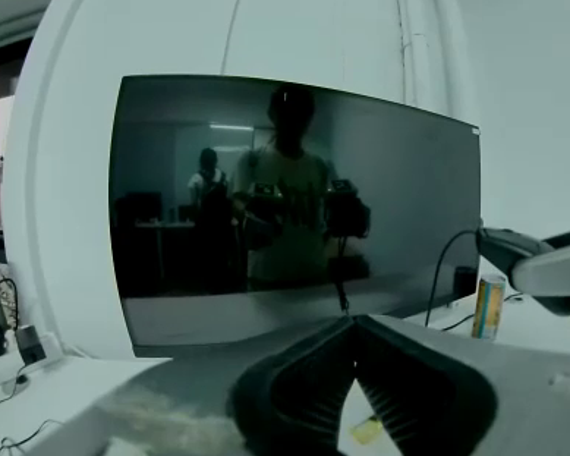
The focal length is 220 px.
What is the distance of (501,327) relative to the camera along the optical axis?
1.107ft

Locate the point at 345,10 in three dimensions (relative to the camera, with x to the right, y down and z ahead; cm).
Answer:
(13.2, -62.3, 44.5)

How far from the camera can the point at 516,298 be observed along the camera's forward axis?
16.41 inches

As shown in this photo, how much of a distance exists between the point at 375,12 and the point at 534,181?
75.2cm

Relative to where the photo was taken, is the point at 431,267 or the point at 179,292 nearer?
the point at 179,292

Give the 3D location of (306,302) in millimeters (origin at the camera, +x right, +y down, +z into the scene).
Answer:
(27, 103, 300)

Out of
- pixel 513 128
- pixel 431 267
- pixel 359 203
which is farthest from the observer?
pixel 513 128

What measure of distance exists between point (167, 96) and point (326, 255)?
284mm

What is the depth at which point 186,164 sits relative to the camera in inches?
10.03

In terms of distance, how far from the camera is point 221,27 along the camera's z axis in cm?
41.4

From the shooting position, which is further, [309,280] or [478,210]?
[478,210]

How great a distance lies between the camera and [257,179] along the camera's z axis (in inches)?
10.55

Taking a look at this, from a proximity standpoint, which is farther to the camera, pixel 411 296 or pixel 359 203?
pixel 411 296

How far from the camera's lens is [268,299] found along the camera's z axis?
292 millimetres

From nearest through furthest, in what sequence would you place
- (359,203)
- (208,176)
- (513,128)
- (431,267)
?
1. (208,176)
2. (359,203)
3. (431,267)
4. (513,128)

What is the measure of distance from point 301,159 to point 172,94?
7.04 inches

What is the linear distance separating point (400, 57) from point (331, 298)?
699mm

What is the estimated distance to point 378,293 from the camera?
316 mm

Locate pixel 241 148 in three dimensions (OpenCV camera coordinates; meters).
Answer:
(-0.055, -0.093, 0.260)

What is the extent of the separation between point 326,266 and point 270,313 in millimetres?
97

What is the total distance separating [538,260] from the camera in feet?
0.275

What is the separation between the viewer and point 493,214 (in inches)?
21.90

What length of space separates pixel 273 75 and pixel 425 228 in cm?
47.0
